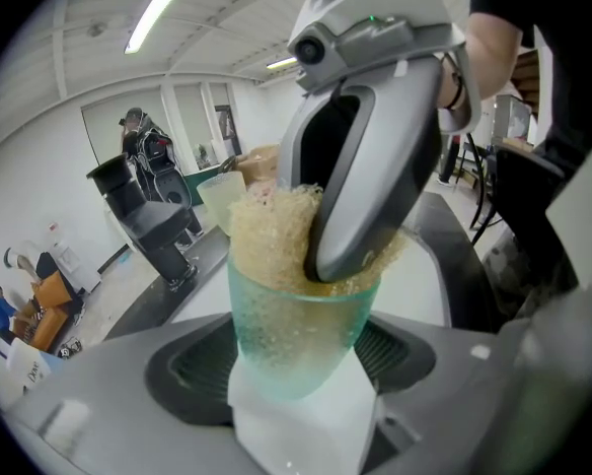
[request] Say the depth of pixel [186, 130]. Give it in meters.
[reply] 2.329 meters.
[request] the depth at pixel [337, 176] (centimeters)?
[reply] 6.3 centimeters.
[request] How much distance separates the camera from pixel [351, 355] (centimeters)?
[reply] 11.6 centimeters.
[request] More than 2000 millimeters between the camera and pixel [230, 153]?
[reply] Yes.
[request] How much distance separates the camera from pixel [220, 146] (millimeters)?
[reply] 2990 millimeters.
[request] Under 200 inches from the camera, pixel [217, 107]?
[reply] Yes.
